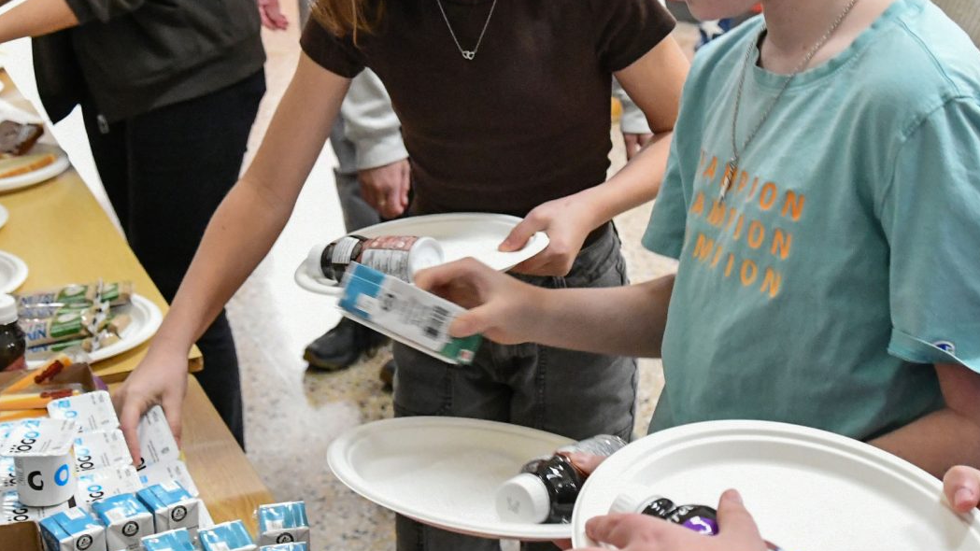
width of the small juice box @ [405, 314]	0.04 m
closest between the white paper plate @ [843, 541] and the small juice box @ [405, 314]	the white paper plate
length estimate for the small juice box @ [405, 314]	0.11 m
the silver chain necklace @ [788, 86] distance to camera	1.20 m
